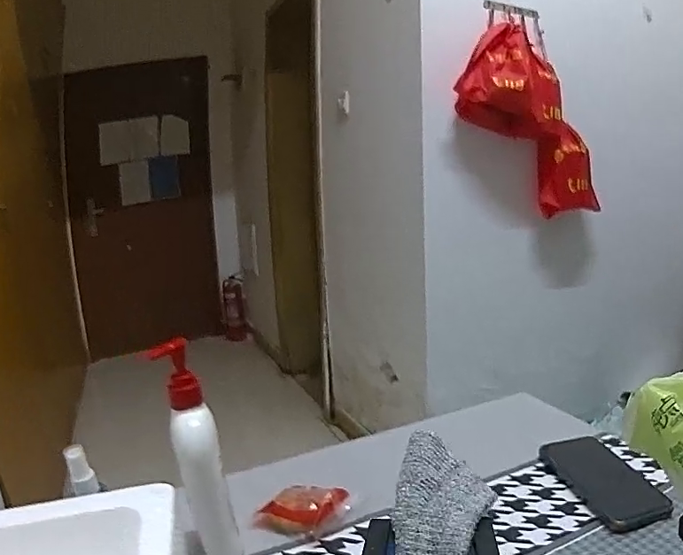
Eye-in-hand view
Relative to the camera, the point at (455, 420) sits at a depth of 0.67m.
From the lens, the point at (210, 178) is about 3.82m away.
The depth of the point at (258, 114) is 3.06m.
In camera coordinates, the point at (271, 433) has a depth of 2.35m.
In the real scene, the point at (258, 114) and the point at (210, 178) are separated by 0.91m, point to point.
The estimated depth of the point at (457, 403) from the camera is 1.60m.
